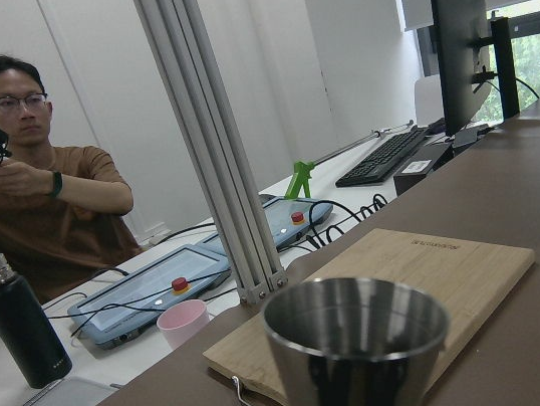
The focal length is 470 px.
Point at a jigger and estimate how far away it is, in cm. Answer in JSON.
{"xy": [357, 342], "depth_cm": 20.2}
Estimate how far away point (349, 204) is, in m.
1.18
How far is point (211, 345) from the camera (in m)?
0.56
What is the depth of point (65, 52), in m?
2.19
